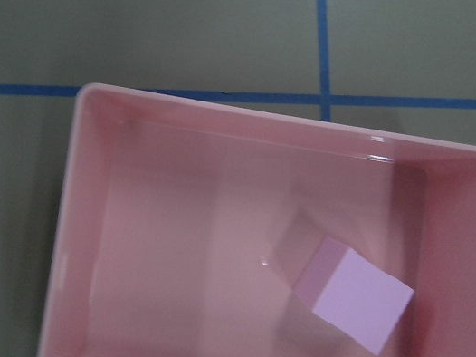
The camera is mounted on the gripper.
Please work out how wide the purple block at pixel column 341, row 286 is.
approximately 0.061m
